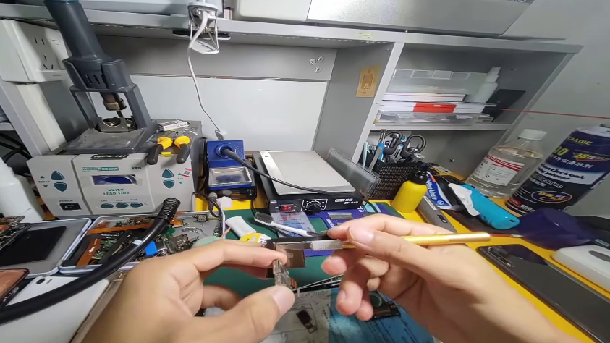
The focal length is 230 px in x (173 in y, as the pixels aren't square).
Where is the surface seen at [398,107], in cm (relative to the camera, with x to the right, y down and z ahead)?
(15.2, -14.4, 41.6)

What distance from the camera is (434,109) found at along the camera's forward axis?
0.437 m

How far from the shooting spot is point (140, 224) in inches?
12.03

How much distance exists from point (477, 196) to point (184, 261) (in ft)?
1.616

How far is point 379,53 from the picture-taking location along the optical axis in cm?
36.4

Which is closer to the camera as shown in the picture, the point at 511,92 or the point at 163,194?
the point at 163,194

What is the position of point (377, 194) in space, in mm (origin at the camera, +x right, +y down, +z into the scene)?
(127, 54, 468)

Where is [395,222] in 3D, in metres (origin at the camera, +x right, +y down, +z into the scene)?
(0.064, 0.049, 0.194)

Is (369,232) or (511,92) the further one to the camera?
(511,92)

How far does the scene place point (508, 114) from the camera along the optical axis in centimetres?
53.2

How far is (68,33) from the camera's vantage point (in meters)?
0.184

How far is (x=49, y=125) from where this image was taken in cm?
27.6

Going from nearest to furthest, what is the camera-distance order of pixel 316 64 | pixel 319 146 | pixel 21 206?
pixel 21 206 < pixel 316 64 < pixel 319 146

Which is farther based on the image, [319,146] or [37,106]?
[319,146]

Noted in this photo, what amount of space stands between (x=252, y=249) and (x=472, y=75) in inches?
19.80

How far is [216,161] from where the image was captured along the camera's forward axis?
400 mm

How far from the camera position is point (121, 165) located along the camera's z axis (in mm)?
254

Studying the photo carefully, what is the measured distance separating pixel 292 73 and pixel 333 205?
1.216 ft

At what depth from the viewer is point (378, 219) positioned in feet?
0.638

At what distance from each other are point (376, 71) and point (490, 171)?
0.348 metres

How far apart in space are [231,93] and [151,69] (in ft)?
0.702

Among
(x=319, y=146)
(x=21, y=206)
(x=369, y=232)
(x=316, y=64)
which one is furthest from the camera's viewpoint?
(x=319, y=146)

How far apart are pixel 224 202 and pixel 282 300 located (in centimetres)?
27.5
